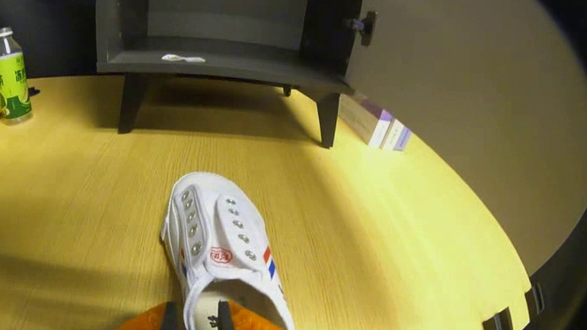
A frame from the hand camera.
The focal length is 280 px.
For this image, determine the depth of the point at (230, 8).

The distance from the camera to the point at (230, 8) is 19.9in.

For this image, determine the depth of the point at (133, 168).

The distance from the camera to the point at (133, 168) is 11.5in.

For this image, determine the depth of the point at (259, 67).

The distance from the camera to the point at (259, 67) is 13.9in.

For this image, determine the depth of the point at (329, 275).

The distance from the camera to the point at (329, 275) is 9.5in.

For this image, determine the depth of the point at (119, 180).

The distance from the camera to the point at (119, 180) is 10.5in.

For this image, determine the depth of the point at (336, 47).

The distance from the camera to the point at (336, 47) is 16.7in.

